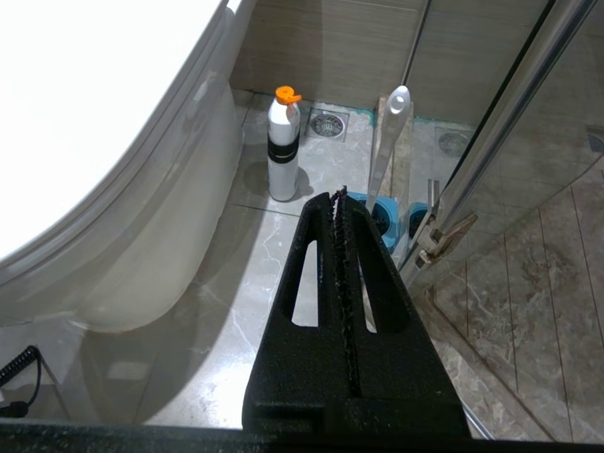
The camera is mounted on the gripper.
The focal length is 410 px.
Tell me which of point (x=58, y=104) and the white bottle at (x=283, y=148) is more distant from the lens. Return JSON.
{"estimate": "white bottle at (x=283, y=148)"}
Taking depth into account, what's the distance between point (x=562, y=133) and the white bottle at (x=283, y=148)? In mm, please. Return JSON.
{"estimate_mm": 417}
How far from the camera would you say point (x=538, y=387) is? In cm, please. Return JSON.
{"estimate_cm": 62.0}
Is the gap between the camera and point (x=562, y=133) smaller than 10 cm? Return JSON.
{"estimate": false}
